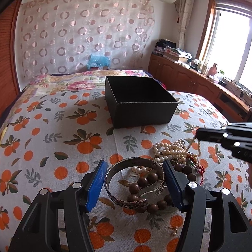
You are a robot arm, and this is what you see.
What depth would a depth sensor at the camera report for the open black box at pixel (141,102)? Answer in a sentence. Relative to the camera, the open black box at pixel (141,102) sits at a depth of 196 millimetres.
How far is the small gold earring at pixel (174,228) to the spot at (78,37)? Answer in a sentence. A string stretched from the small gold earring at pixel (174,228) to the spot at (78,37) would measure 2169 millimetres.
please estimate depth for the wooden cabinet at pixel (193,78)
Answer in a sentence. In camera coordinates, the wooden cabinet at pixel (193,78) has a depth of 1284 millimetres.
